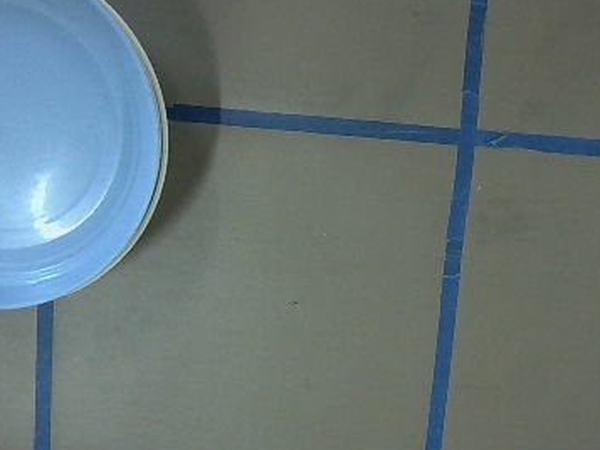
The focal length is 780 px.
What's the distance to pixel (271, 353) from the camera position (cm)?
49.1cm
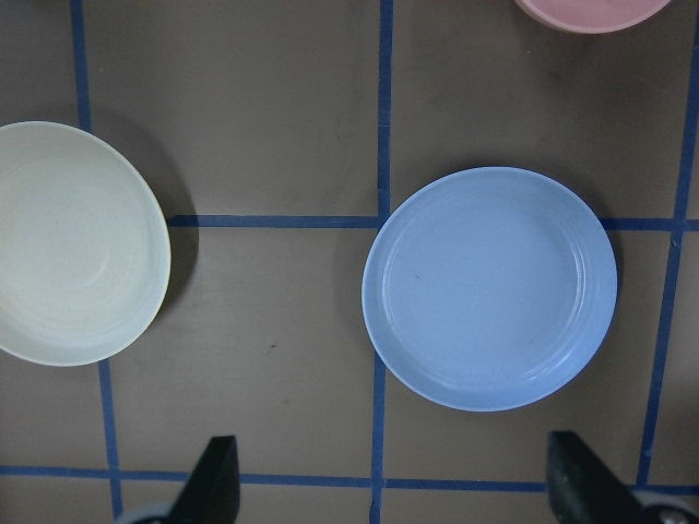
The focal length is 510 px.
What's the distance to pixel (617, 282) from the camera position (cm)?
42.2cm
